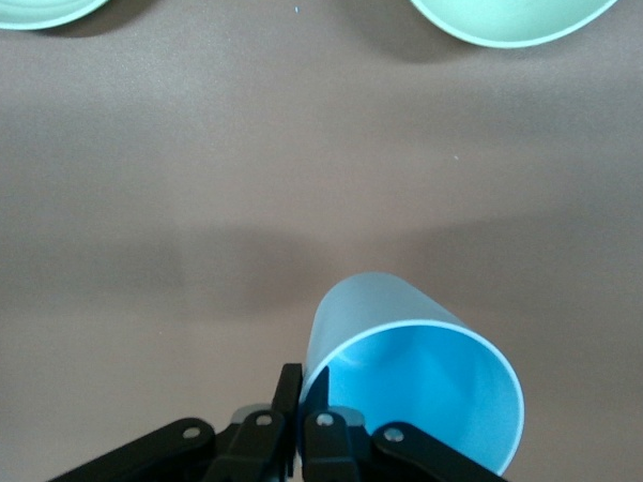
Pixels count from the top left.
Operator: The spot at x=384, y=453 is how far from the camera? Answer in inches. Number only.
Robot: 4.1
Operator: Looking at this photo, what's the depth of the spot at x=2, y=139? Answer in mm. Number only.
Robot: 284
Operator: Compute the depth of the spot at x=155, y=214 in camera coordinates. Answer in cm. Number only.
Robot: 29.8
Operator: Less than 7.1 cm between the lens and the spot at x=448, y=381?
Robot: No.
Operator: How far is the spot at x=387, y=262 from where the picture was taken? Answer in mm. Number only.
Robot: 304
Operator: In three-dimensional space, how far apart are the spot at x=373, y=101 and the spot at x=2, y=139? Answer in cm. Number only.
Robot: 25.0
